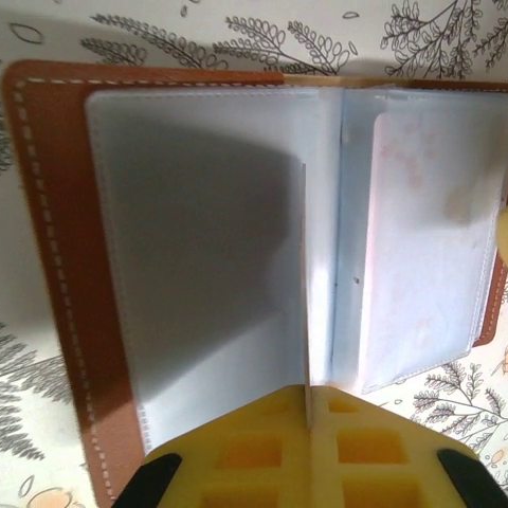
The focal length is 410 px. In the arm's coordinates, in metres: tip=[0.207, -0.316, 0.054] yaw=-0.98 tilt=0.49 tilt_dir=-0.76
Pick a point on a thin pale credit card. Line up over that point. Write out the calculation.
Thin pale credit card: pixel (304, 286)
Spot straight below the gripper: (256, 339)
Error right in the image ≈ 0.015 m
Error up in the image ≈ 0.015 m
Image right, in the arm's axes = (cos(yaw), sin(yaw)) = (cos(-0.98), sin(-0.98)) = (0.557, -0.830)
Image up, in the arm's axes = (-sin(yaw), cos(yaw)) = (0.830, 0.557)
Move = error right × image right + error up × image up = 0.015 × (0.557, -0.830) + 0.015 × (0.830, 0.557) = (0.021, -0.004) m
Goal = tip + move = (0.207, -0.316) + (0.021, -0.004) = (0.228, -0.320) m
Distance to move = √(0.021² + (-0.004)²) = 0.021 m
Lined up to begin with (within 0.02 m)? 0.021 ≥ 0.02, so no
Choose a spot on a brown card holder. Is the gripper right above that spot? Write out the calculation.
Brown card holder: pixel (50, 265)
Spot straight below the gripper: (256, 339)
Error right in the image ≈ -0.047 m
Error up in the image ≈ 0.031 m
Image right, in the arm's axes = (cos(yaw), sin(yaw)) = (cos(-0.98), sin(-0.98)) = (0.557, -0.830)
Image up, in the arm's axes = (-sin(yaw), cos(yaw)) = (0.830, 0.557)
Move = error right × image right + error up × image up = -0.047 × (0.557, -0.830) + 0.031 × (0.830, 0.557) = (0.000, 0.056) m
Goal = tip + move = (0.207, -0.316) + (0.000, 0.056) = (0.207, -0.260) m
Distance to move = √(0.000² + 0.056²) = 0.056 m
Lined up (within 0.02 m)? 0.056 ≥ 0.02, so no
